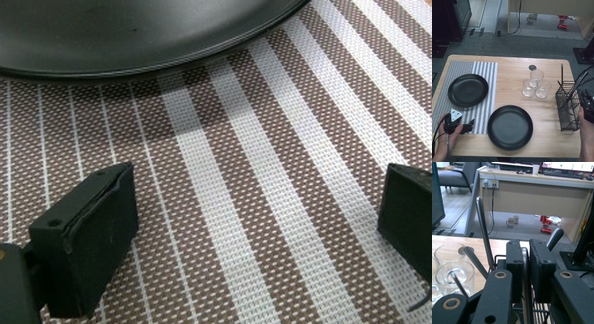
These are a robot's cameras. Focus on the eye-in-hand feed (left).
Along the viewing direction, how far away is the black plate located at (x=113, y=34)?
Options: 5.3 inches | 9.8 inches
5.3 inches
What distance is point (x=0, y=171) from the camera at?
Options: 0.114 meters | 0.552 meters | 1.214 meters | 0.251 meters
0.114 meters
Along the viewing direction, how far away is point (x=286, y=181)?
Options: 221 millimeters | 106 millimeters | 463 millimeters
106 millimeters
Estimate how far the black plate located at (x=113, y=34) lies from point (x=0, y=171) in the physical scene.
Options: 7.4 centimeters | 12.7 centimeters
7.4 centimeters
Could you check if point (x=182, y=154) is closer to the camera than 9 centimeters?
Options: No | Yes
No
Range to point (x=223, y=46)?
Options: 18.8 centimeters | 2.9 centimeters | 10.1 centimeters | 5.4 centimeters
10.1 centimeters
